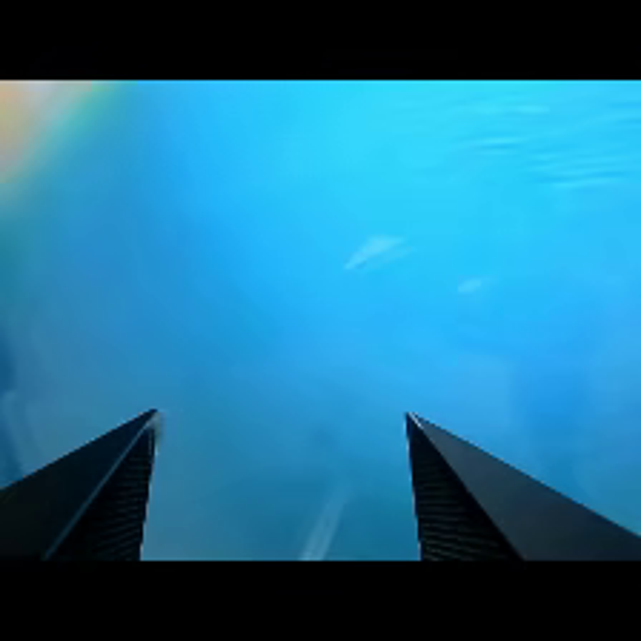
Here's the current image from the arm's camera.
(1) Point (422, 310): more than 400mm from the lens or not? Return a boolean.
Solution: false
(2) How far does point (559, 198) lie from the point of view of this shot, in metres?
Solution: 0.209m.
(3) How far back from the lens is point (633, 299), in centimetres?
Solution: I'd say 20.8cm.
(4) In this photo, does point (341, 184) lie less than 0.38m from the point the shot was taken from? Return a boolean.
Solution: true
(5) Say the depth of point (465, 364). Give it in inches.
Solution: Point (465, 364) sits about 9.0in away.
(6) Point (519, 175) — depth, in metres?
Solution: It's 0.212m away.
